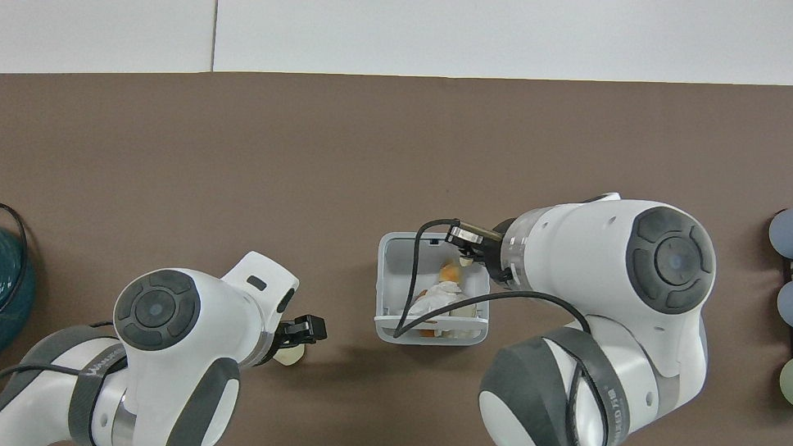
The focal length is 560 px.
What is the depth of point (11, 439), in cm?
45.8
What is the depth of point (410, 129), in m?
0.924
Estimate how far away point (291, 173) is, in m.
0.903
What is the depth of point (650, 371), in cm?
41.0
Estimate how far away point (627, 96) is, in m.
0.929
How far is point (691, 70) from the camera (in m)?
0.939
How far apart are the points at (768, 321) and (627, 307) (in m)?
0.629
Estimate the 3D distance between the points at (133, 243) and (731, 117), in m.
0.991
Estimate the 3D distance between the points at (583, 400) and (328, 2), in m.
0.853
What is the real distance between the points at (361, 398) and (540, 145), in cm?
49.8
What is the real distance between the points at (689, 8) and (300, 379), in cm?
89.8
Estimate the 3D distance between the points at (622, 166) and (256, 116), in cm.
60.5
